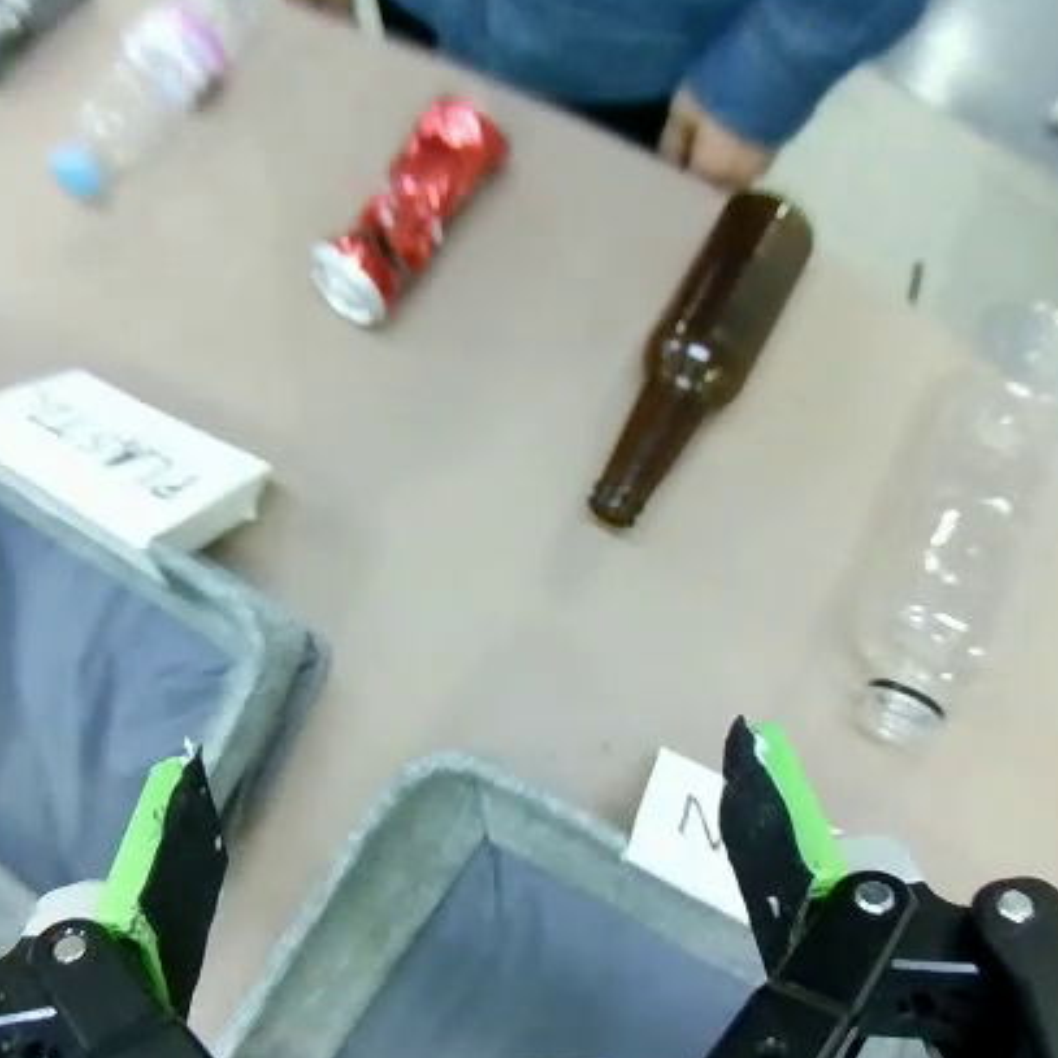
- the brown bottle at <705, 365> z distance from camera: 17.0 in.
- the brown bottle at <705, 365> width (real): 2.0 in.
